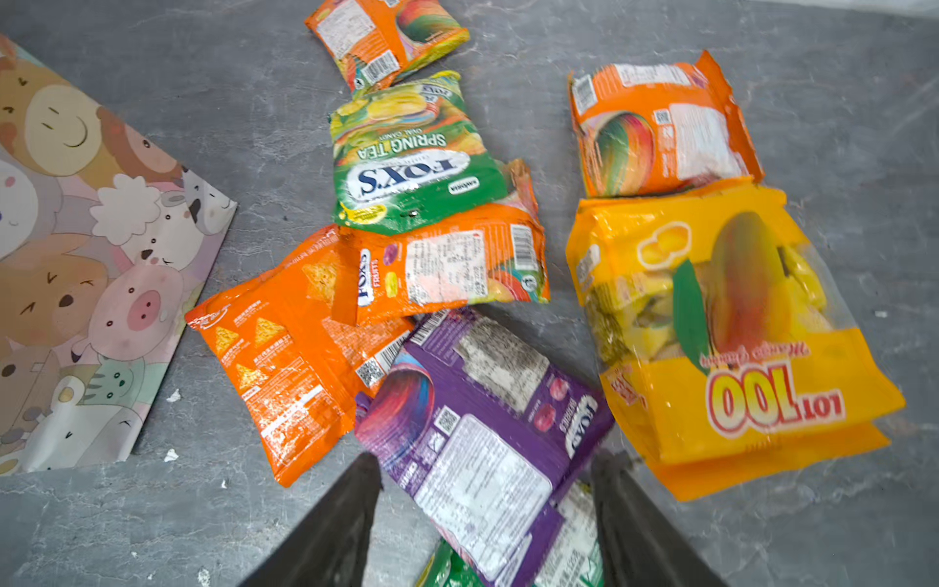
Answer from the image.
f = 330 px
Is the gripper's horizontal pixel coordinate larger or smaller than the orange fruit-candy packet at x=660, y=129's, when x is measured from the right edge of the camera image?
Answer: larger
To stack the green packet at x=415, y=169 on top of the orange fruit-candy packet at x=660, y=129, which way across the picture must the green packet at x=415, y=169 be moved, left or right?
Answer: right
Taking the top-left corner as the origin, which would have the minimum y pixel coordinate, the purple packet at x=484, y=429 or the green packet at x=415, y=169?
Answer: the green packet
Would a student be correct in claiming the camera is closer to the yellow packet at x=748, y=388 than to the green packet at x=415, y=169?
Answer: yes
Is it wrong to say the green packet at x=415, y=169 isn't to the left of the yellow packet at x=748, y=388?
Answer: yes
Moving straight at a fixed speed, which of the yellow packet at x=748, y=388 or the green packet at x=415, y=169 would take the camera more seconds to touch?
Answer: the green packet
